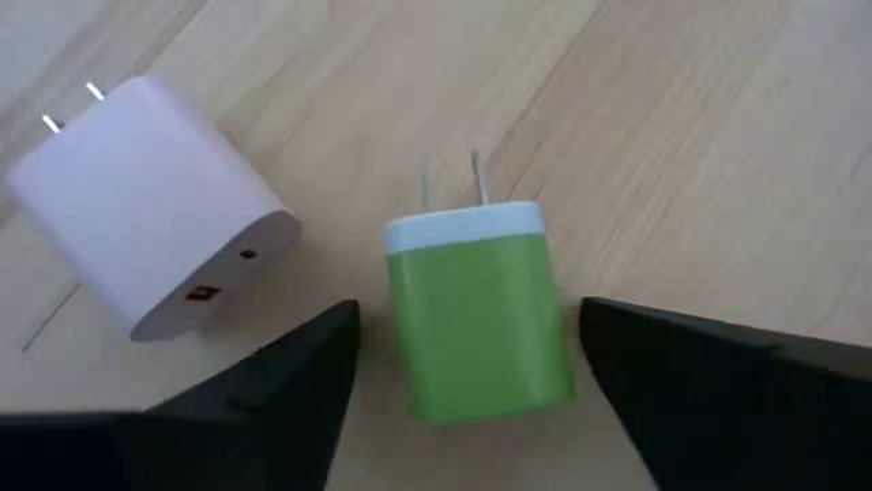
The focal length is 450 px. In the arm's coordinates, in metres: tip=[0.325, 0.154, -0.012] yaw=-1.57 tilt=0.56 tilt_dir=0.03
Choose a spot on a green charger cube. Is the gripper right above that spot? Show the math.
Green charger cube: pixel (473, 292)
Spot straight below the gripper: (476, 320)
Gap right in the image ~ -0.002 m
Gap up in the image ~ 0.004 m
Image right, in the arm's axes = (cos(yaw), sin(yaw)) = (cos(-1.57), sin(-1.57)) = (0.001, -1.000)
Image up, in the arm's axes = (-sin(yaw), cos(yaw)) = (1.000, 0.001)
Move = gap right * image right + gap up * image up = -0.002 * (0.001, -1.000) + 0.004 * (1.000, 0.001) = (0.004, 0.002) m
New position = tip + move = (0.325, 0.154) + (0.004, 0.002) = (0.329, 0.156) m
Length of the move = sqrt(0.004**2 + 0.002**2) = 0.004 m
Lined up (within 0.02 m)? 0.004 < 0.02, so yes
